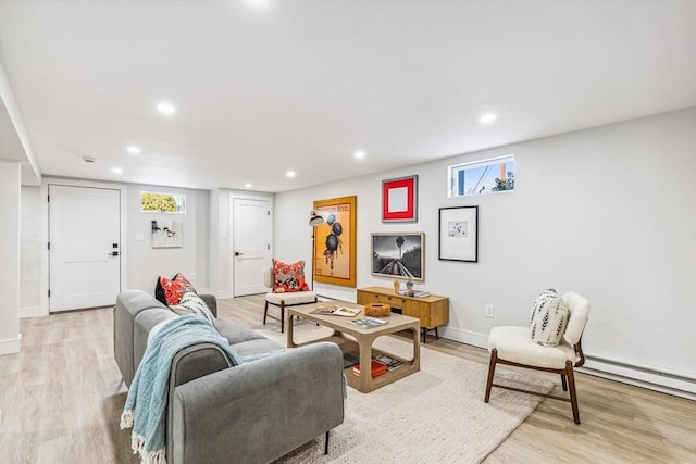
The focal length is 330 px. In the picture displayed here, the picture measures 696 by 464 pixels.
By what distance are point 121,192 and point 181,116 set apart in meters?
4.11

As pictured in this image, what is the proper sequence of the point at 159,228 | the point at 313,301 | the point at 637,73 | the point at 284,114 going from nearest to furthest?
the point at 637,73, the point at 284,114, the point at 313,301, the point at 159,228

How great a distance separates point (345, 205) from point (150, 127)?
10.2 ft

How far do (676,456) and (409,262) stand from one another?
2916 mm

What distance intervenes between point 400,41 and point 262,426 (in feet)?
6.50

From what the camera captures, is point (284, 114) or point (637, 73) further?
point (284, 114)

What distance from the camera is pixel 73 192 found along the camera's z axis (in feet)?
17.7

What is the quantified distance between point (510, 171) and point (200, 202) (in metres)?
5.70

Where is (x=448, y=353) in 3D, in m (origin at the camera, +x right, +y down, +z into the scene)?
(1.07, 1.30, 3.50)

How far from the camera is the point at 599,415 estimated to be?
2291 mm

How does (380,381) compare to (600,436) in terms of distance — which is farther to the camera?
(380,381)

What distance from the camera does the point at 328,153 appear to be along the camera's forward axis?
388 centimetres

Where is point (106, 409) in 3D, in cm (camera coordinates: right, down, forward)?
(-175, 128, 237)

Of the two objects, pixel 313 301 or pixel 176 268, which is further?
pixel 176 268

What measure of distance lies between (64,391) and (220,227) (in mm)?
4048

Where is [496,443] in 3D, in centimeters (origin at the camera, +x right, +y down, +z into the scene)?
(89, 127, 197)

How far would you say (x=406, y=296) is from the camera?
398 centimetres

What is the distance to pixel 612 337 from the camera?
2844mm

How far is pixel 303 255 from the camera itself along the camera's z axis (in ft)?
21.2

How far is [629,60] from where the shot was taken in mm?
1844

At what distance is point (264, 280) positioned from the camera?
4.80 m

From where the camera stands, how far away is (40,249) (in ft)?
16.8

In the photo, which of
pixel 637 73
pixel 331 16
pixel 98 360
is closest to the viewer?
pixel 331 16
